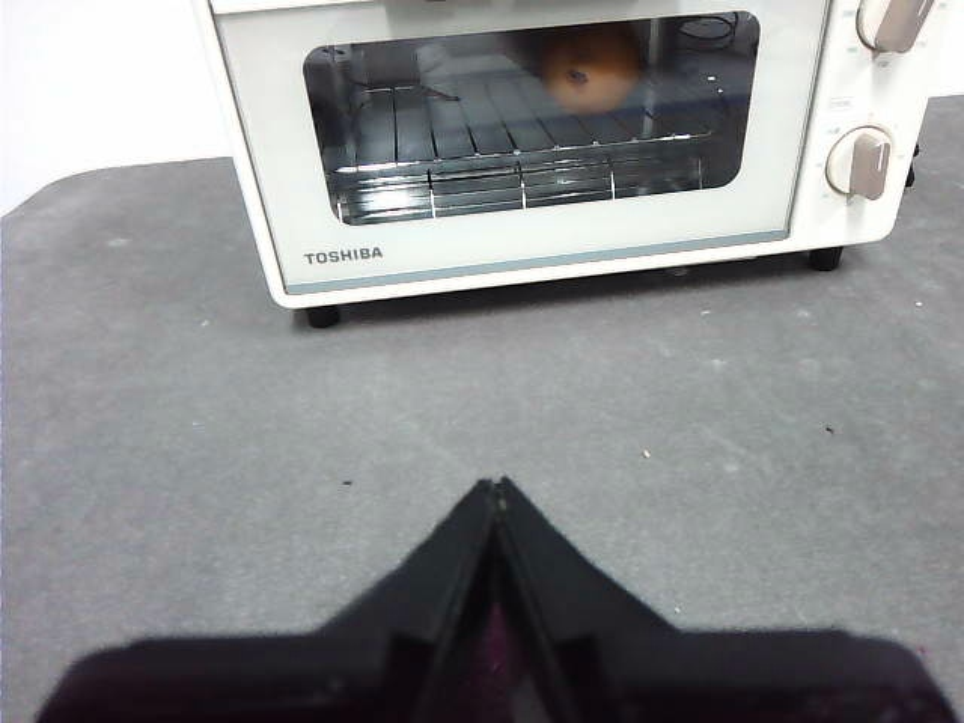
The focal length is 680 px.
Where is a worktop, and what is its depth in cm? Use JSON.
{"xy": [228, 454], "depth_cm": 32.7}
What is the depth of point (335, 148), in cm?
34.8
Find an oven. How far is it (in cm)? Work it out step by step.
Position in the image: (543, 249)
Opposite edges: (234, 164), (913, 164)
Size in pixels = 913 - 234 = 679 px
True size ≈ 36.4 cm
Distance = focal length · true size / size in pixels = 680 · 36.4 / 679 = 36.5 cm
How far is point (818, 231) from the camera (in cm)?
40.1
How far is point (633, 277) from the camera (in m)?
0.446
